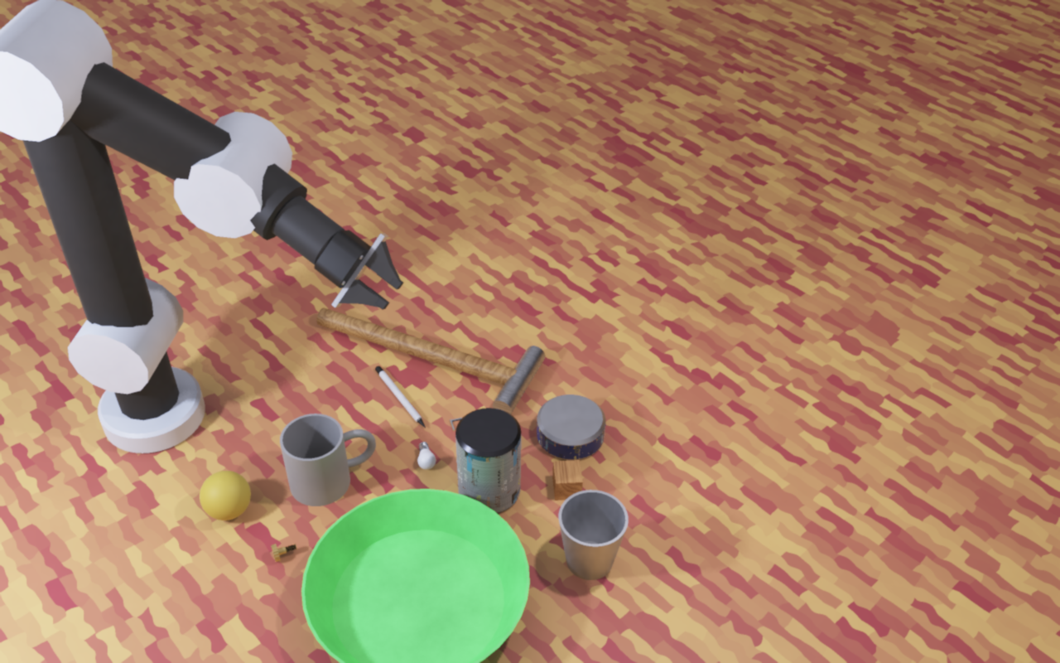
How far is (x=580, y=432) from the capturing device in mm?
1295

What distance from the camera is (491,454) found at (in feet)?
3.846

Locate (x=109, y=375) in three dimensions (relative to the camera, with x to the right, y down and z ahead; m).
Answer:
(-0.484, 0.051, 1.227)

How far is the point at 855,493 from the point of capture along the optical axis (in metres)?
1.277

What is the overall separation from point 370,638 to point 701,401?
1.723ft

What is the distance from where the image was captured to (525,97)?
1930 mm

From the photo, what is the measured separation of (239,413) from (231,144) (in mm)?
391

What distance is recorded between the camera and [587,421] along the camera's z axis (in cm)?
130.8

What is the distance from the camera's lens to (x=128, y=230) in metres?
1.152

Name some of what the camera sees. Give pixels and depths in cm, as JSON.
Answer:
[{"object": "bulb", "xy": [426, 457], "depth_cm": 128.1}, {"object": "cup", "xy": [592, 526], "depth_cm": 120.3}]

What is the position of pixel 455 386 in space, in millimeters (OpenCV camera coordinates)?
(-98, 72, 1397)

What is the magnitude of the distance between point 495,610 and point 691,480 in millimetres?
297

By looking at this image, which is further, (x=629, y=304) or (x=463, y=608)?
(x=629, y=304)

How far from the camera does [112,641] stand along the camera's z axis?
1118 mm

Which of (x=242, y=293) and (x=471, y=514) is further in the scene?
(x=242, y=293)

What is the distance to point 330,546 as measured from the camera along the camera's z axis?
1.169 metres

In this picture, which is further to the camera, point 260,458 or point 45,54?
point 260,458

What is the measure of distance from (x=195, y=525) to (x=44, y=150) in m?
0.452
